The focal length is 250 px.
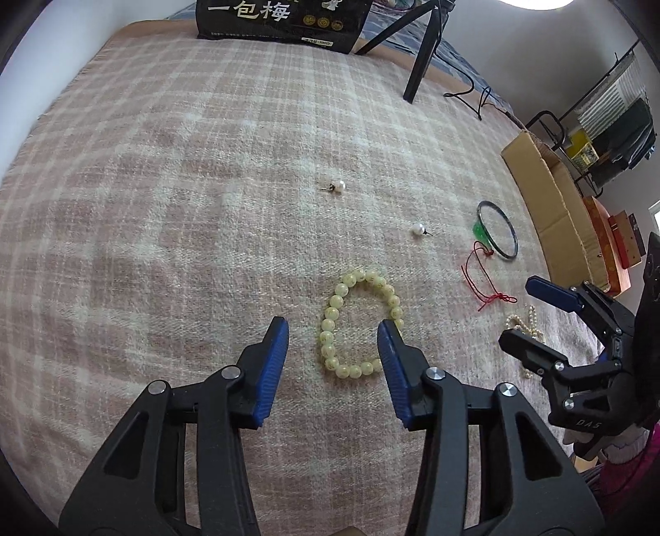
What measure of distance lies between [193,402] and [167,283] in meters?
0.077

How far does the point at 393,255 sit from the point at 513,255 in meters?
0.162

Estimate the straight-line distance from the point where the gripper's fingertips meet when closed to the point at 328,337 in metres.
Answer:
0.008

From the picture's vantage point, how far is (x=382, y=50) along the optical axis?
1.098 ft

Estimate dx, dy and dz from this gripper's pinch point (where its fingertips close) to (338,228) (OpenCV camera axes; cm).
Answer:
(0.5, -5.6, 3.3)

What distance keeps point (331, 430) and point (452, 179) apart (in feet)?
0.795

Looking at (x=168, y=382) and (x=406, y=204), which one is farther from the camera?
(x=406, y=204)

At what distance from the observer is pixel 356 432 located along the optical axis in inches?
4.75

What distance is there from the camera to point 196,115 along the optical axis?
16.1 centimetres

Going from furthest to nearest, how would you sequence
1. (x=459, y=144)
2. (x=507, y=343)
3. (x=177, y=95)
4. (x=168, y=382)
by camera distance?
1. (x=459, y=144)
2. (x=177, y=95)
3. (x=507, y=343)
4. (x=168, y=382)

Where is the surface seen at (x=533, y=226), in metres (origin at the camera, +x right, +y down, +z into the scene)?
(0.279, -0.047, 0.266)

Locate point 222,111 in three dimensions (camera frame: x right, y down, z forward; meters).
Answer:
(-0.090, -0.123, 0.171)

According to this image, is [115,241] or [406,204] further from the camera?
[406,204]

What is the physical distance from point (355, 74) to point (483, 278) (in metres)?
0.280

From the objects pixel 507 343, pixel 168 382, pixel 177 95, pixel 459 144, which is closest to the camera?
pixel 168 382

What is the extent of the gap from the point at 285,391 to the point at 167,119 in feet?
0.704

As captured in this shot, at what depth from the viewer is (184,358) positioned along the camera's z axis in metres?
0.107

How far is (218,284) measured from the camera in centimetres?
12.6

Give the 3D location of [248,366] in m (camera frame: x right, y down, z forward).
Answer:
(-0.029, 0.037, 0.080)

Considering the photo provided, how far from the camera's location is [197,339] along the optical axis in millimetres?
113

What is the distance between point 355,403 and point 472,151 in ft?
1.045

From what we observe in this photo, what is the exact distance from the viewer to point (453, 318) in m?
0.167

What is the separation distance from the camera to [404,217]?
0.611 feet

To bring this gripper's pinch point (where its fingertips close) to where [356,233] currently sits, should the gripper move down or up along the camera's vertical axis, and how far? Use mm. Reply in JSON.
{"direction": "up", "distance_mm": 53}

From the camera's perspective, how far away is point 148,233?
0.396 feet

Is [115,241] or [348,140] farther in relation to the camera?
[348,140]

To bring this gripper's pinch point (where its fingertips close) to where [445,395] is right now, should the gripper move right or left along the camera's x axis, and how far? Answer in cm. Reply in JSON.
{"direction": "right", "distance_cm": 3.4}
